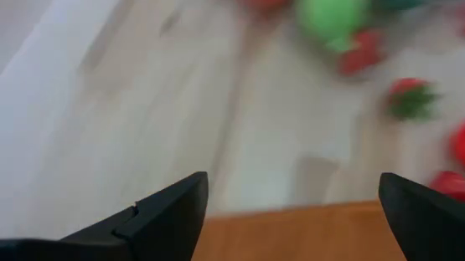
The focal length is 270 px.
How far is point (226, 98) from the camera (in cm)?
21.5
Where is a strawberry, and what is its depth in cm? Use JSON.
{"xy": [412, 97], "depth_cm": 21.7}
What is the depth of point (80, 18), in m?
0.21
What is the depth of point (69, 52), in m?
0.20
